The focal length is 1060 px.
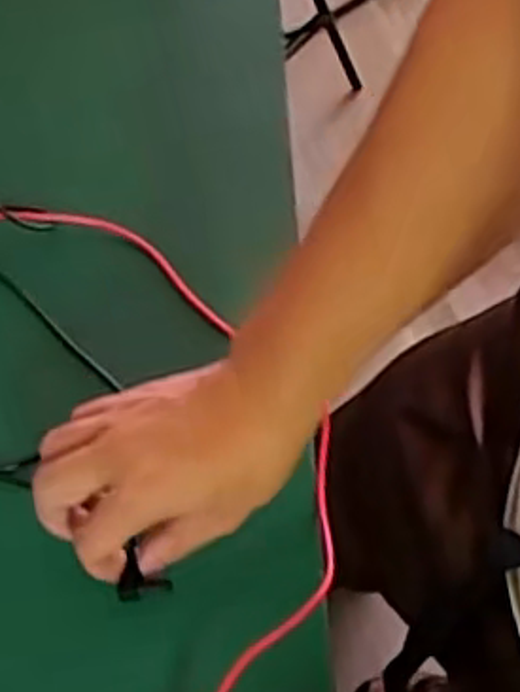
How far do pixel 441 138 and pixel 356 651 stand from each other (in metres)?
1.005

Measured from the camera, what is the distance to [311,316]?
1.485 feet

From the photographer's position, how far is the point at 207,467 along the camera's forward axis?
48.6 cm

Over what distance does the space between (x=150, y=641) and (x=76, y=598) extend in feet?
0.158

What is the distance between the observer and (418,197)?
0.407m

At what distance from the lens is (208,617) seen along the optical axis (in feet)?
1.899

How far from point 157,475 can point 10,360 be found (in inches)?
6.82

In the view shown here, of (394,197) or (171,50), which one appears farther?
(171,50)

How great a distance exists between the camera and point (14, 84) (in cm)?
74.5

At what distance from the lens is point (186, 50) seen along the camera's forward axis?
79.4 cm

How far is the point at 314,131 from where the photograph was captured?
186.3 centimetres

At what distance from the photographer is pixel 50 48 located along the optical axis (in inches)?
29.96

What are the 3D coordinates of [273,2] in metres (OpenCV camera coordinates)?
(0.009, -0.258, 0.823)

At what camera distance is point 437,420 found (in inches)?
23.38

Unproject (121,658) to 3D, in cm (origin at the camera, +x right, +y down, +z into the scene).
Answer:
(-7.5, 17.1, 56.6)

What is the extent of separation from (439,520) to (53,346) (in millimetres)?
245

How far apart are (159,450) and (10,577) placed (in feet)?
0.498

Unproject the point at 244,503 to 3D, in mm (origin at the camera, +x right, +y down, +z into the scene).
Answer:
(-7, 77, 510)

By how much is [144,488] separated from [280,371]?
8.5 centimetres
